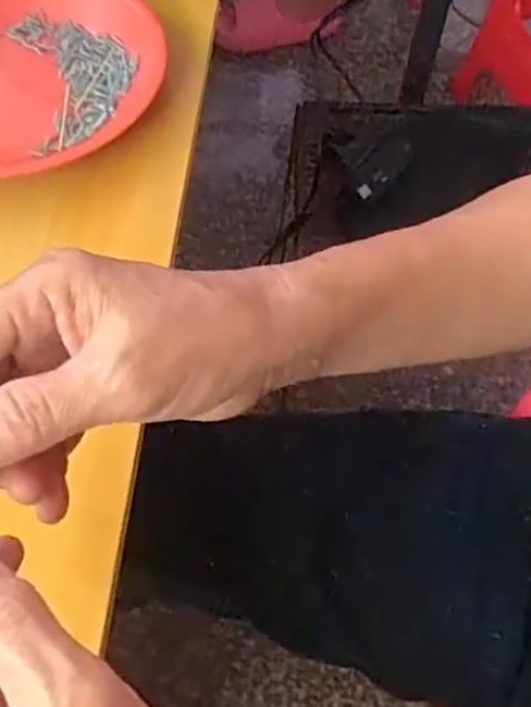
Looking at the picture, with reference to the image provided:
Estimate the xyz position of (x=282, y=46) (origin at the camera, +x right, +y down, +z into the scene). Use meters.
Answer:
(0.030, -0.555, 1.232)

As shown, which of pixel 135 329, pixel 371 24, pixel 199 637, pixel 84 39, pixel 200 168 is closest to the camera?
pixel 135 329

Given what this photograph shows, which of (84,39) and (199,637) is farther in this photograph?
(199,637)

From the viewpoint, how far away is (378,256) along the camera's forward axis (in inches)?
10.88

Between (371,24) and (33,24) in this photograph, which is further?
(371,24)

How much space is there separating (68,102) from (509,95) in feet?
3.26

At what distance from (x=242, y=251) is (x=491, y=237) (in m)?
0.79

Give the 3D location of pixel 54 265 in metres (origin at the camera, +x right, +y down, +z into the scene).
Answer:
(-0.070, -0.029, 0.232)

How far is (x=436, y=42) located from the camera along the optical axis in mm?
1279

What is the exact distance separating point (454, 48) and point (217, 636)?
111.1 centimetres

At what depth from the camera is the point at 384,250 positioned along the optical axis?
0.28 meters

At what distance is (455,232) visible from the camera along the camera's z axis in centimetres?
30.4

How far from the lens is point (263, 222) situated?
1.10 metres

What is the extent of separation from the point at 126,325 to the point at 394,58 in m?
1.19

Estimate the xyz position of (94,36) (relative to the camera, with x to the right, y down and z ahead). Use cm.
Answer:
(-12.0, -22.3, 47.8)

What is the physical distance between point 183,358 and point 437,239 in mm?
134

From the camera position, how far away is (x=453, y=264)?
304mm

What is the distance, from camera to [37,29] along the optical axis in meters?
0.48

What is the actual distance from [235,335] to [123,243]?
0.24 meters

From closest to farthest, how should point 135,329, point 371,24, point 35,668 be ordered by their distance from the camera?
point 35,668, point 135,329, point 371,24

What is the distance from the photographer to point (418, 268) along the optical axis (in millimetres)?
290

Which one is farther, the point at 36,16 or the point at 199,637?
the point at 199,637

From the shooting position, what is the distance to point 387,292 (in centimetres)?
27.7
